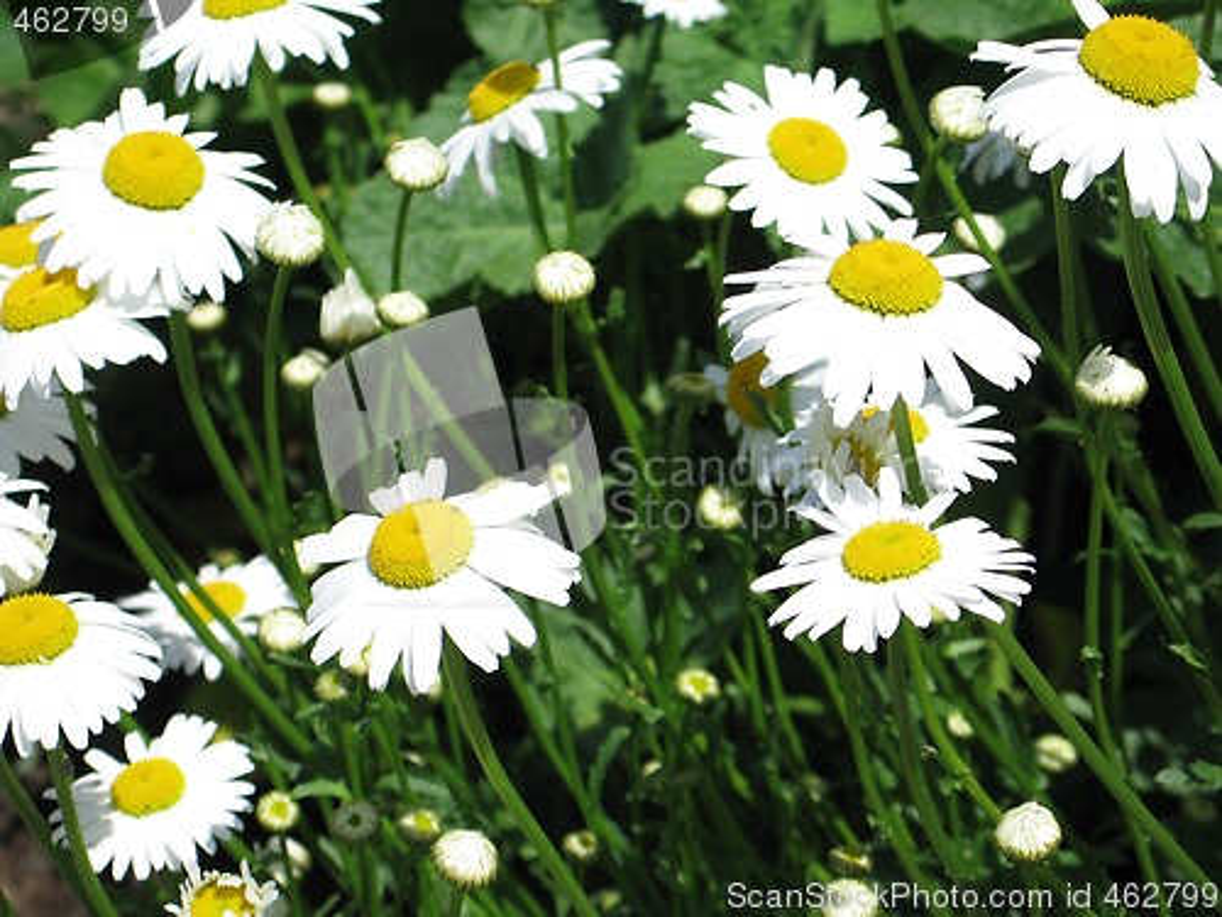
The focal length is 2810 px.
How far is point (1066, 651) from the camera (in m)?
0.679
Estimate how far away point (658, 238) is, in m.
0.713
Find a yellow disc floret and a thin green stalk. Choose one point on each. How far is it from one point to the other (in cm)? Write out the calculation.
Yellow disc floret: pixel (1140, 59), depth ≈ 47.1 cm
Thin green stalk: pixel (167, 578), depth ≈ 52.1 cm
Difference across the image ≈ 19.3 cm
Depth difference = 52.1 − 47.1 = 5.0 cm
Total distance = √(difference across the image² + depth difference²) = √(19.3² + 5.0²) = 19.9 cm
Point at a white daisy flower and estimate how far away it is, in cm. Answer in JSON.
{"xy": [876, 321], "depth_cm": 45.9}
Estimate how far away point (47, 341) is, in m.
0.509
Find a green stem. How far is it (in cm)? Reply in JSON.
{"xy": [294, 160], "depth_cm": 55.3}
